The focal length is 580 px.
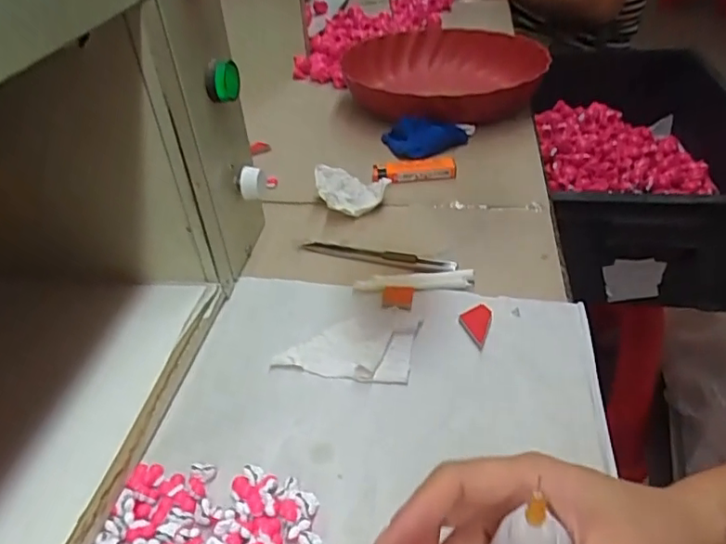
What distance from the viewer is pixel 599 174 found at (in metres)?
0.85

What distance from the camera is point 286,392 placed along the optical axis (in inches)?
14.58

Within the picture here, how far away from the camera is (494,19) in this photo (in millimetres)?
1101

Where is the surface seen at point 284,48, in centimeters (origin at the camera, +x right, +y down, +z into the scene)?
(-10.8, -30.8, 80.2)

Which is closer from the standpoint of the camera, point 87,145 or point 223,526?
point 223,526

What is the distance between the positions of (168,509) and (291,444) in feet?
0.24

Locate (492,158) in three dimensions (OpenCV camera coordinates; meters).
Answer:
(0.129, -0.113, 0.580)

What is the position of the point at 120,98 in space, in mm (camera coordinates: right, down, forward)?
(-146, -104, 349)

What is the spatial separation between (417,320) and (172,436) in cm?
17.6

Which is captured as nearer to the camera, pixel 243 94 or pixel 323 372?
pixel 323 372

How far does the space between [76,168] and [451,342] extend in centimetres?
27.7

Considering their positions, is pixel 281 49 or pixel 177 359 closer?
pixel 177 359

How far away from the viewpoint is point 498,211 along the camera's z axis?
51.5cm

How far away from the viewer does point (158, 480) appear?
0.32 metres

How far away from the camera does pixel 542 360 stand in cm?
37.6

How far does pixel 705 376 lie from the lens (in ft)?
3.30

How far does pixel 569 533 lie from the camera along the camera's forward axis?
0.705 ft

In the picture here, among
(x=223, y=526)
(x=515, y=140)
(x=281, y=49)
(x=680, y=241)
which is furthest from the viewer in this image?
(x=281, y=49)

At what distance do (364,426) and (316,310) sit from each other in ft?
0.33

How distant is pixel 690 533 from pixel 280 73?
2.389ft

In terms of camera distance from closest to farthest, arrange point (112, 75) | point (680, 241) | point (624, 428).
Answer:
point (112, 75) < point (680, 241) < point (624, 428)

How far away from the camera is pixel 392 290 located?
16.93 inches

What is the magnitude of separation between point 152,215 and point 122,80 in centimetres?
9.6
